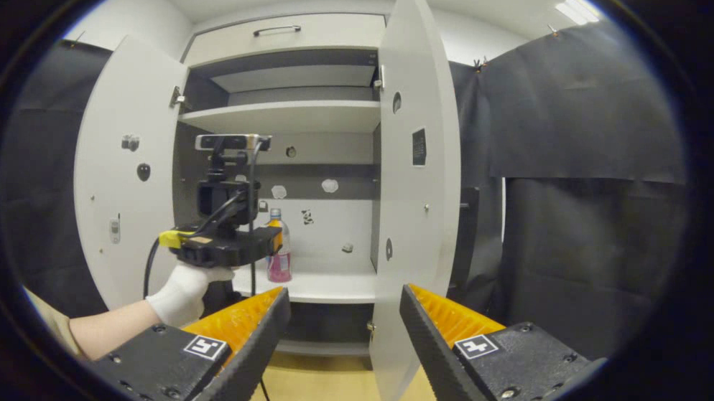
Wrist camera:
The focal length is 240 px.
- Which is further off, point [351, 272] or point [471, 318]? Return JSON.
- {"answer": "point [351, 272]"}
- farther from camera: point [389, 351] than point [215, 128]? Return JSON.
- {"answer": false}
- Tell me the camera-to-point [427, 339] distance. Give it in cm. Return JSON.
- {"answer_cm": 9.0}
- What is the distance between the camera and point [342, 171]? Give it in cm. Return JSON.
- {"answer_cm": 69.9}
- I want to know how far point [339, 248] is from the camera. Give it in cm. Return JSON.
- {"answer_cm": 72.3}
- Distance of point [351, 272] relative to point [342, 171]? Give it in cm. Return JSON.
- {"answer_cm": 34.2}
